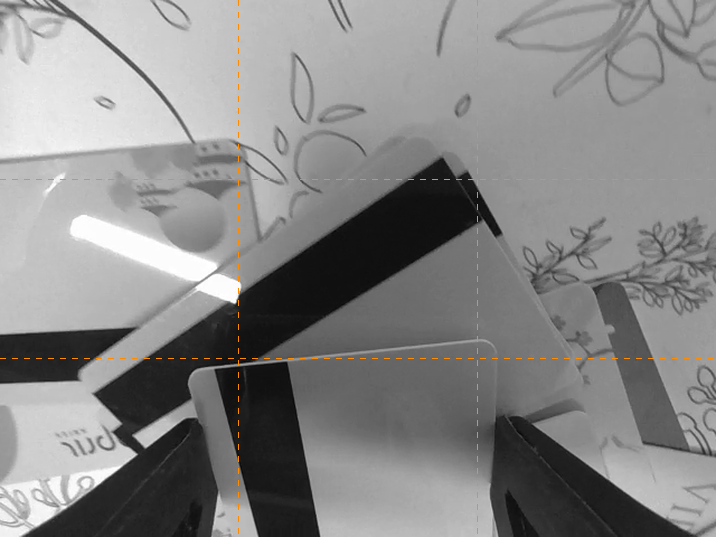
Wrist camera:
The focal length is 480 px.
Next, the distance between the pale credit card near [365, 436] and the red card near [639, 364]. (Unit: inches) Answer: Around 2.1 inches.
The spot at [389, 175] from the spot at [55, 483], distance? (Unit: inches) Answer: Around 4.5 inches.
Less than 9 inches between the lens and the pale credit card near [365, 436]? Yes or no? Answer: Yes.
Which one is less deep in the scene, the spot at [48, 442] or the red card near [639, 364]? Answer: The red card near [639, 364].
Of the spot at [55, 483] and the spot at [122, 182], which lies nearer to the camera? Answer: The spot at [122, 182].
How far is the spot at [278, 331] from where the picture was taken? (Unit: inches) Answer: Around 3.7 inches.
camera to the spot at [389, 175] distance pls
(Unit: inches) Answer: Around 3.2 inches.
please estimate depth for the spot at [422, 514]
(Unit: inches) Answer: Around 4.0 inches.
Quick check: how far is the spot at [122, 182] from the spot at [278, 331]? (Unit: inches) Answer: Around 1.6 inches.
